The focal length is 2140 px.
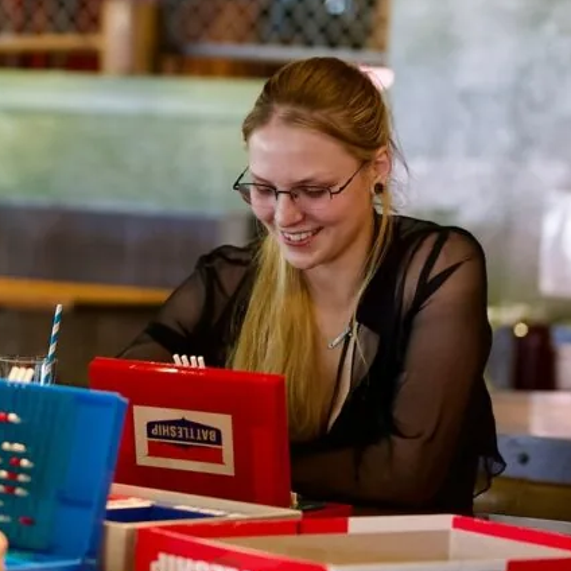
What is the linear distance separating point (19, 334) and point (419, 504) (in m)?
4.03

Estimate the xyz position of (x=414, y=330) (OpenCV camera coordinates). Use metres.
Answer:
(0.19, 0.07, 3.19)

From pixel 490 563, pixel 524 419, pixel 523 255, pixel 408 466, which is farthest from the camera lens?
pixel 523 255

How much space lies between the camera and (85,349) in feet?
21.9

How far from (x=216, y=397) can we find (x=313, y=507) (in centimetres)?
28

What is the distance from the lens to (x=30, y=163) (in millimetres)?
7185

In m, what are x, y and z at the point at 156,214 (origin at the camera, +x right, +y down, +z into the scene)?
(-0.42, -0.23, 6.97)

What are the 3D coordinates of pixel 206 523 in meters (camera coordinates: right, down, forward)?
(-0.08, 0.25, 2.25)

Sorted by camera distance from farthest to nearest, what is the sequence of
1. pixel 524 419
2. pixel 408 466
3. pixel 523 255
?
pixel 523 255
pixel 524 419
pixel 408 466

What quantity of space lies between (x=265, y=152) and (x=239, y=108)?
146 inches

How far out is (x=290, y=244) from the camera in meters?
3.23

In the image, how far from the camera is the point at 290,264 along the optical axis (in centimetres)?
328

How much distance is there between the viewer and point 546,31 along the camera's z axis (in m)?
6.42

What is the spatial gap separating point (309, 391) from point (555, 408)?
136cm

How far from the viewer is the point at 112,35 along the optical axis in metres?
7.18

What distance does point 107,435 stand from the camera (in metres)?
2.15

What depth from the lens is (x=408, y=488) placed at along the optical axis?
3.03m

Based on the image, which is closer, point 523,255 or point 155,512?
point 155,512

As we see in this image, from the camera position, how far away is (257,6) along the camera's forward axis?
727 centimetres

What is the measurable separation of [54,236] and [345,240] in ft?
12.9

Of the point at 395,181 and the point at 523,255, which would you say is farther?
the point at 523,255

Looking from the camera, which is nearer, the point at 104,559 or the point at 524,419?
the point at 104,559

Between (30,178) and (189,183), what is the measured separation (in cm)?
57
